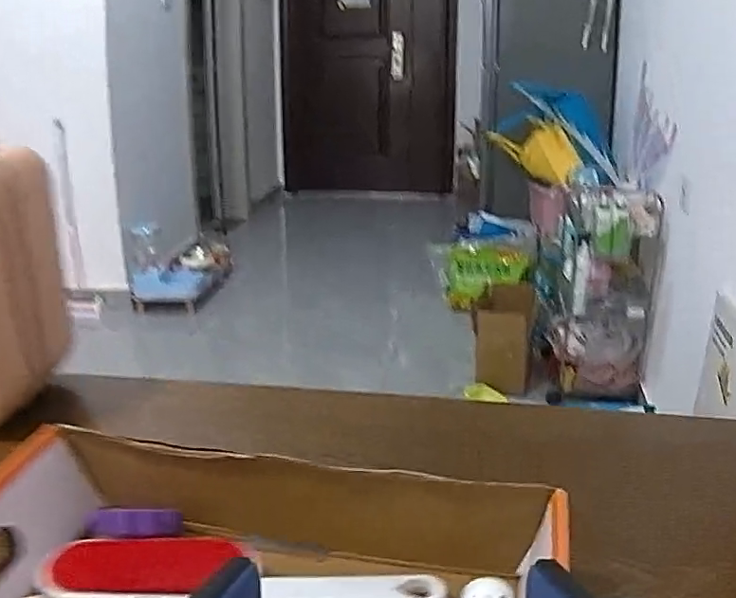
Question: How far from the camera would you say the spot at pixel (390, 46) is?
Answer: 4.47 m

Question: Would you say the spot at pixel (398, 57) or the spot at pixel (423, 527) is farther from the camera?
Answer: the spot at pixel (398, 57)

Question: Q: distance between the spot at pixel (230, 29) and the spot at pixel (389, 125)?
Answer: 1.29 m

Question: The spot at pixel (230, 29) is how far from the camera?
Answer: 3.88 m

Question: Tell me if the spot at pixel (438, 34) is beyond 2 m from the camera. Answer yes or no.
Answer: yes

